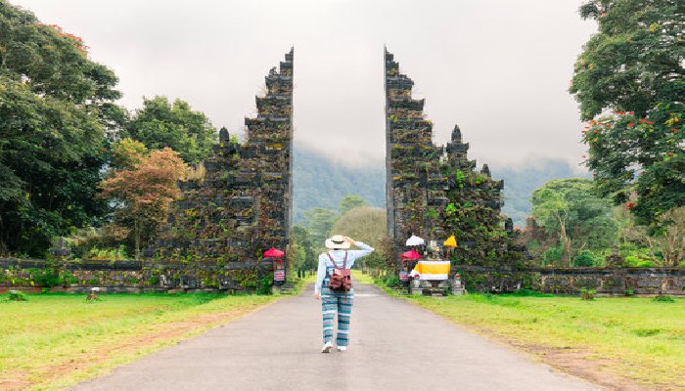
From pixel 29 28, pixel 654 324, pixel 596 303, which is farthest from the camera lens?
pixel 29 28

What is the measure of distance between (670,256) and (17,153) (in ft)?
136

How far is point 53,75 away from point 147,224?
633 inches

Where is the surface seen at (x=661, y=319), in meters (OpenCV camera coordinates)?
(9.19, 3.57, 16.91)

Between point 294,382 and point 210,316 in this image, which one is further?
point 210,316

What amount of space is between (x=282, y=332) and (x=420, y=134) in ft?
76.5

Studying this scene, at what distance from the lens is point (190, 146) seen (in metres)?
55.4

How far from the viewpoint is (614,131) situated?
2531 cm

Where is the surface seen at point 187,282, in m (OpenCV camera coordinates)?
(-7.80, 4.41, 29.47)

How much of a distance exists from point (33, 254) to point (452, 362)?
4112 centimetres

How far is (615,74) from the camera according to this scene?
25781mm

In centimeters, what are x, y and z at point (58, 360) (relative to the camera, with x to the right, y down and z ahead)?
(-434, 252, 894)

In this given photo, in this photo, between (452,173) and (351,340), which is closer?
(351,340)

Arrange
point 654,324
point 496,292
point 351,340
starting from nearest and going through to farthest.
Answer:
1. point 351,340
2. point 654,324
3. point 496,292

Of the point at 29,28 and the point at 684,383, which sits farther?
the point at 29,28

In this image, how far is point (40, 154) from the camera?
131 ft

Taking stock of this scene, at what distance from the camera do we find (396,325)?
1446 centimetres

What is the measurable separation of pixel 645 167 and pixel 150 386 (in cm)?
2474

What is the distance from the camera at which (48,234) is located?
39406mm

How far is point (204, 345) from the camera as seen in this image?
1028 centimetres

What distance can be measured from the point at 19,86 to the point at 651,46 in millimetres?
32517

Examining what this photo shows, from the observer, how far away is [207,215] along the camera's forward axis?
3256 centimetres

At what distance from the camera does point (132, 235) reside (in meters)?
51.2
